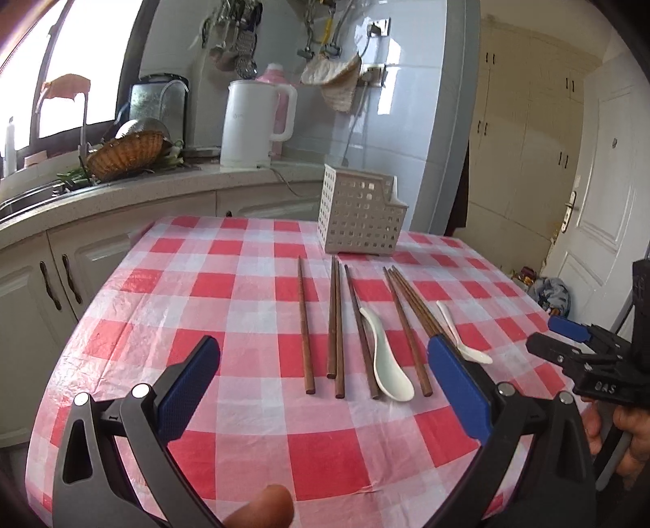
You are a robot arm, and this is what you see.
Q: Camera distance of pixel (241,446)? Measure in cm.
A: 15 cm
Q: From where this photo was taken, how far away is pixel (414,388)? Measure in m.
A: 0.22 m
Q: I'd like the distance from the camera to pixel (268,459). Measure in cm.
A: 14 cm
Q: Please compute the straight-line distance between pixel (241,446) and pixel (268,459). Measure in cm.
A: 2 cm
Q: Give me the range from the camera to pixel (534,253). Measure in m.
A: 1.75 m
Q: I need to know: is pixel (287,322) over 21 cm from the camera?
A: yep
